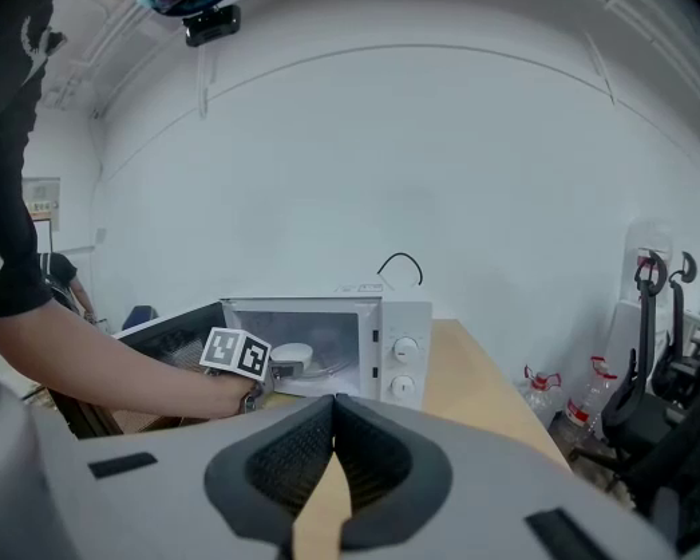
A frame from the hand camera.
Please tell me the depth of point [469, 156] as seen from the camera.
28.4 in.
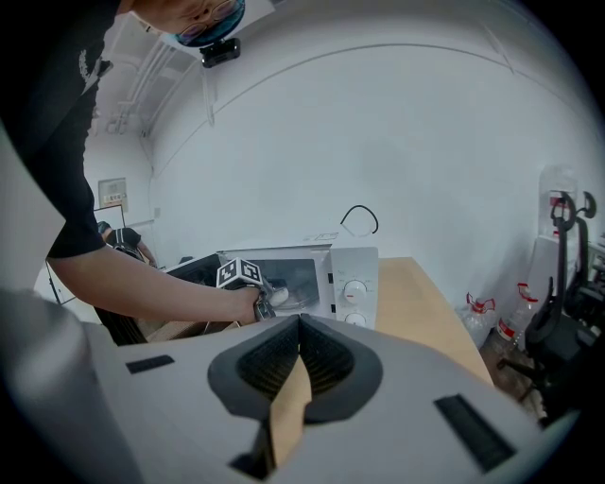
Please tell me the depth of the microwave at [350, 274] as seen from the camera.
9.0 in.
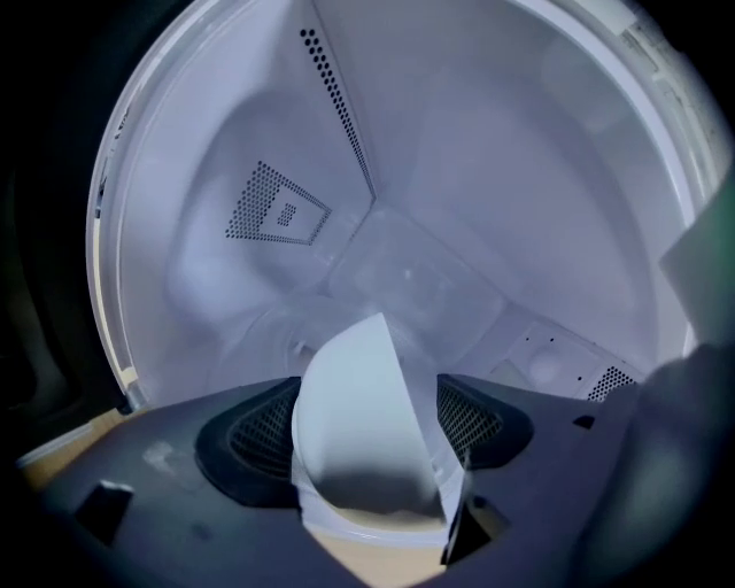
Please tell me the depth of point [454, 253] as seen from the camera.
9.5 in.
